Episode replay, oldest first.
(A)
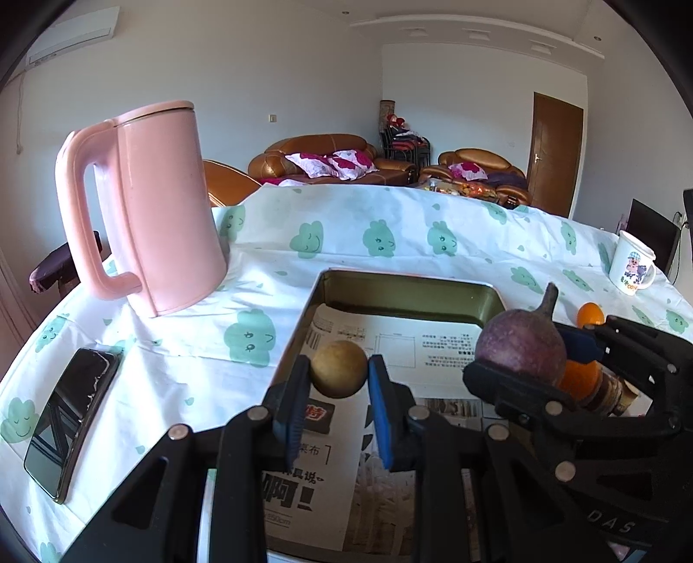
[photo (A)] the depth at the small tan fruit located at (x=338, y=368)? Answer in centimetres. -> 10.5 centimetres.
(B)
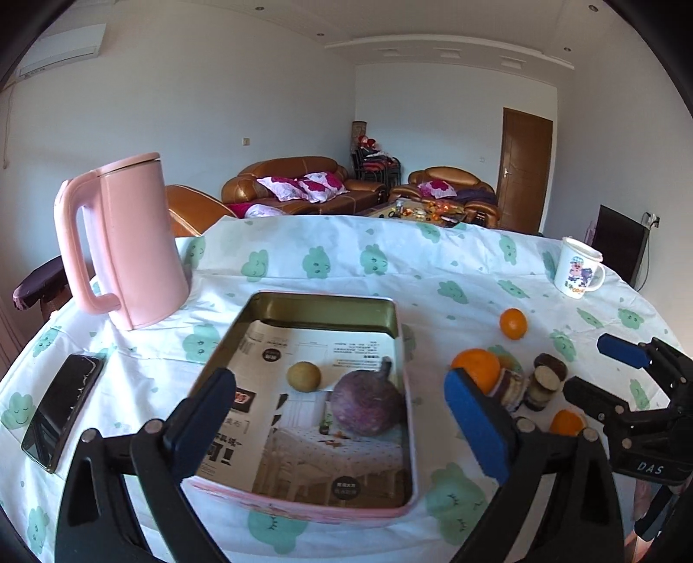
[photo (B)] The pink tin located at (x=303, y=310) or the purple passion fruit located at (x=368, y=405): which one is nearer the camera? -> The purple passion fruit.
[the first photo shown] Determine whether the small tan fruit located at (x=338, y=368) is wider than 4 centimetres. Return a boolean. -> False
